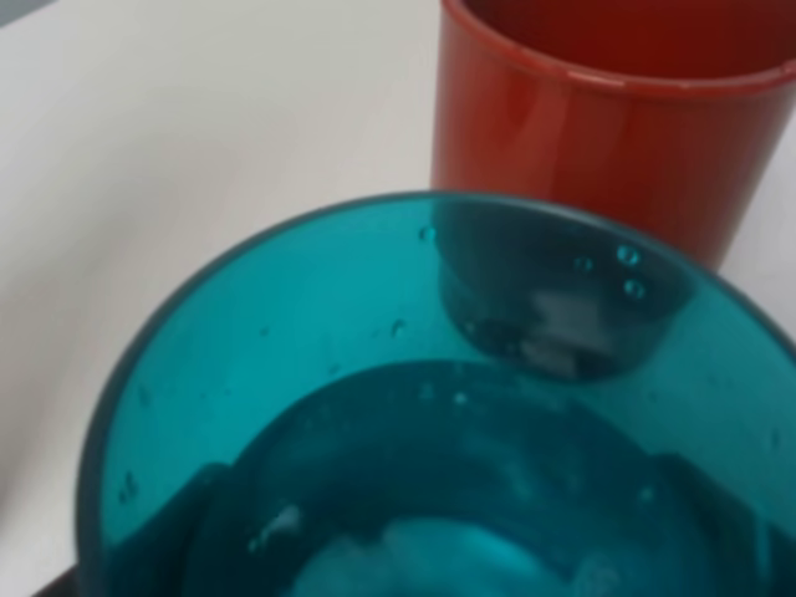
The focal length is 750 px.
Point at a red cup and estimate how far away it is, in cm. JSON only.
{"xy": [597, 138], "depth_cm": 14.1}
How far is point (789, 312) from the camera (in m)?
0.216
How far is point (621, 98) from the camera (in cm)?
13.4
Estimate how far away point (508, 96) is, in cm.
14.6
